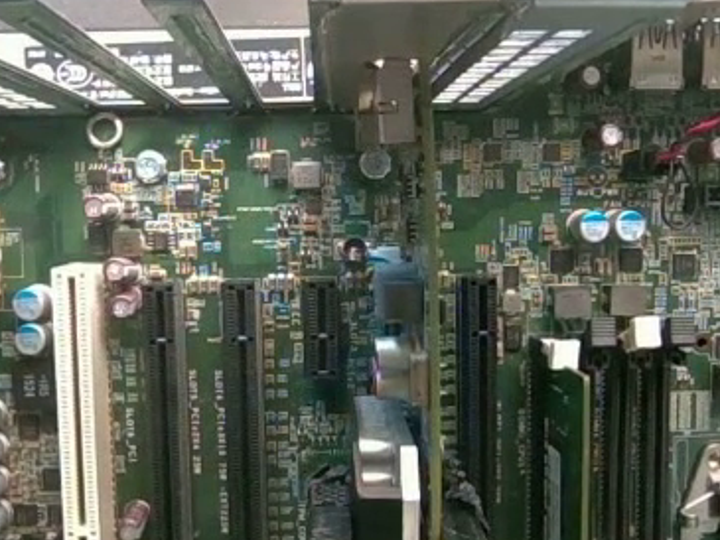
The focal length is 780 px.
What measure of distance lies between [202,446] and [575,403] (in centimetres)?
9.7

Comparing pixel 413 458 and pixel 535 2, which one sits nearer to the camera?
pixel 535 2

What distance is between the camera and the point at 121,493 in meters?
0.21

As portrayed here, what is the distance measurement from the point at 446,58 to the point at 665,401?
125 mm

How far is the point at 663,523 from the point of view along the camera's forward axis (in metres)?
0.21

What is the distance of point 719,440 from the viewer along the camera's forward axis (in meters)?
0.21

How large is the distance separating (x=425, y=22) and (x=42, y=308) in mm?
134

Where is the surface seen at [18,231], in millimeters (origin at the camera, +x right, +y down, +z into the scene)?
(-89, -10, 200)

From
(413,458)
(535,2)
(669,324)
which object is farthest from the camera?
(669,324)

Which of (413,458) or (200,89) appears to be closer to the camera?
(413,458)

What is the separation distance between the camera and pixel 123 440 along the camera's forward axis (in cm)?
20.5

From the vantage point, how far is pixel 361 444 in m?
0.14

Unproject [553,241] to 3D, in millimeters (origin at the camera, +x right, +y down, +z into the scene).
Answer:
(51, -8, 208)

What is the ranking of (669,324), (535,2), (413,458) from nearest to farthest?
(535,2) → (413,458) → (669,324)

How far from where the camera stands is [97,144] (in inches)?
7.82

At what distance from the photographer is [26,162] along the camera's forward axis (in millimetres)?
199

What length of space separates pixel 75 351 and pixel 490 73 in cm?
12.1

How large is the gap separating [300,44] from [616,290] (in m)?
0.11

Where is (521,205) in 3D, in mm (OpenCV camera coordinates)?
(43, -17, 207)

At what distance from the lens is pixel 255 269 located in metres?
0.20

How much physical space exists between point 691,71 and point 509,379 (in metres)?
0.09

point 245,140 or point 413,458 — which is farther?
point 245,140

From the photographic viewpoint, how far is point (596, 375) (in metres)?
0.21
